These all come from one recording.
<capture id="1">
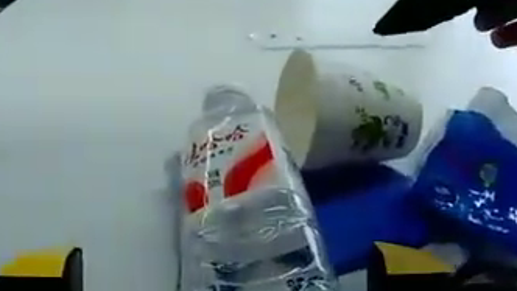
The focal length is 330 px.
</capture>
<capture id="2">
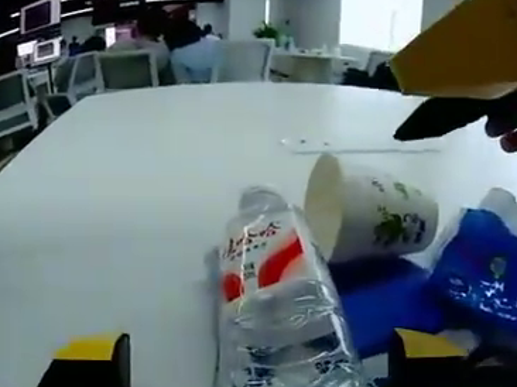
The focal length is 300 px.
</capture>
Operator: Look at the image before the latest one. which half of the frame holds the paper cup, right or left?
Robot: right
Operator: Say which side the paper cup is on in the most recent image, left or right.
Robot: right
